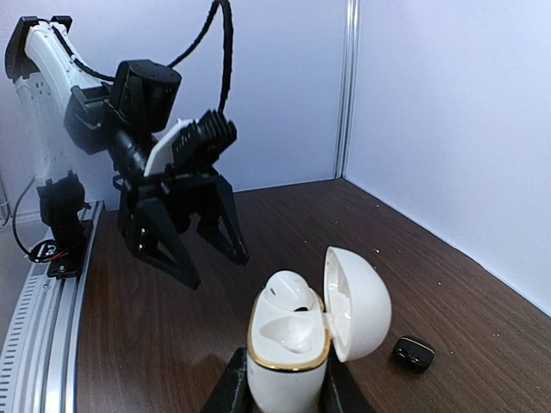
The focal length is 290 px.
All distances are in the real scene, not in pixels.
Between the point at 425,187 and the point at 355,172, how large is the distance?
278 mm

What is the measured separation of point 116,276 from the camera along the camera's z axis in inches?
16.77

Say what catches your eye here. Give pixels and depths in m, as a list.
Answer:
- open white charging case (288, 344): 0.072 m

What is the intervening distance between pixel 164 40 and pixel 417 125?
63.7 centimetres

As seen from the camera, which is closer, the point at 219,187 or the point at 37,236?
the point at 219,187

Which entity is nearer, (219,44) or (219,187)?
(219,187)

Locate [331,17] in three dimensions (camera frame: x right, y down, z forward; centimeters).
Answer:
(14.9, -54.2, 71.9)

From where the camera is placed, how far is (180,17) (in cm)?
56.5

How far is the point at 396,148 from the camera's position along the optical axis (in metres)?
0.711

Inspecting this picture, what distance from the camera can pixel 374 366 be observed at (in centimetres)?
30.8

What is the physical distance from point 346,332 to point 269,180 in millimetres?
796

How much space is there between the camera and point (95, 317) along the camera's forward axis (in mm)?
339

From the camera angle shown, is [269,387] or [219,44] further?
[219,44]

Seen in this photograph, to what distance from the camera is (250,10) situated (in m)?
0.626

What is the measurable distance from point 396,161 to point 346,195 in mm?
165

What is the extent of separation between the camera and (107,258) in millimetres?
467

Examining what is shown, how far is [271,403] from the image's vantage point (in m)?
0.065

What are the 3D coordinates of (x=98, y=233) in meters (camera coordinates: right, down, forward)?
(-0.385, 0.062, 0.538)
